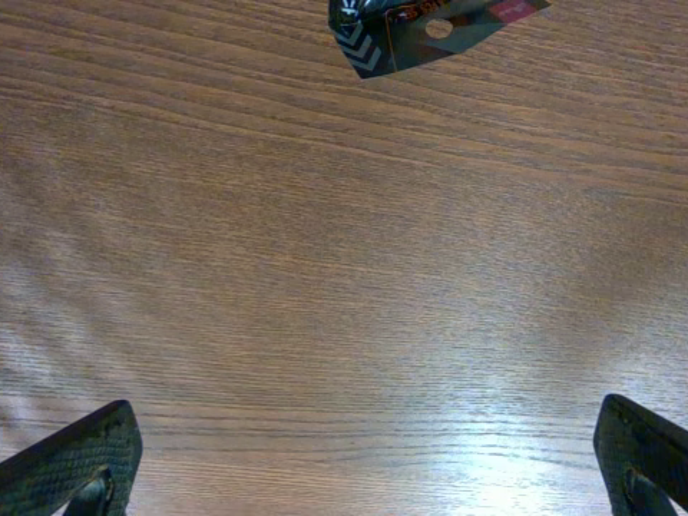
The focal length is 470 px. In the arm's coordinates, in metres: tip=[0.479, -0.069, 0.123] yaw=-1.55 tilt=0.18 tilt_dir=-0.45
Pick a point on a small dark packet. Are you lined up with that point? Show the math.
Small dark packet: pixel (387, 43)
Where the gripper would land: (347, 248)
Gap right in the picture ≈ 0.014 m
Gap up in the picture ≈ 0.086 m
Picture right, in the arm's axes = (cos(yaw), sin(yaw)) = (cos(-1.55), sin(-1.55)) = (0.021, -1.000)
Picture up, in the arm's axes = (-sin(yaw), cos(yaw)) = (1.000, 0.021)
Move = gap right × picture right + gap up × picture up = 0.014 × (0.021, -1.000) + 0.086 × (1.000, 0.021) = (0.086, -0.012) m
New position = tip + move = (0.479, -0.069) + (0.086, -0.012) = (0.565, -0.081) m
Distance to move = √(0.086² + (-0.012)²) = 0.087 m
Lined up (within 0.02 m)? 0.087 ≥ 0.02, so no
